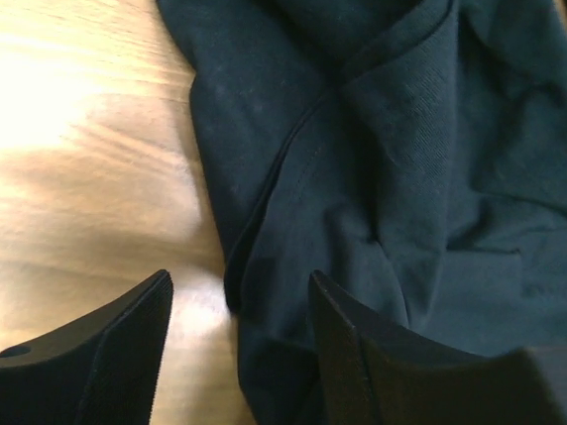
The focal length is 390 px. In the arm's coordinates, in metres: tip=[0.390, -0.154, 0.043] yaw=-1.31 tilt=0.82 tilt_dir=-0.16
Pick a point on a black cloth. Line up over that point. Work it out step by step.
Black cloth: at (383, 128)
Where the gripper would land: (214, 258)
Offset right in the picture ≈ 0.051 m
Offset up in the picture ≈ 0.055 m
Picture right, in the arm's axes = (cos(yaw), sin(yaw)) = (cos(-1.31), sin(-1.31)) = (0.258, -0.966)
Picture up, in the arm's axes = (-sin(yaw), cos(yaw)) = (0.966, 0.258)
Move = offset right × picture right + offset up × picture up = 0.051 × (0.258, -0.966) + 0.055 × (0.966, 0.258) = (0.066, -0.035) m
Target = tip + move = (0.390, -0.154) + (0.066, -0.035) = (0.456, -0.189) m
Length of the move = √(0.066² + (-0.035)²) = 0.075 m
Lined up before moving (within 0.02 m)? 0.075 ≥ 0.02, so no
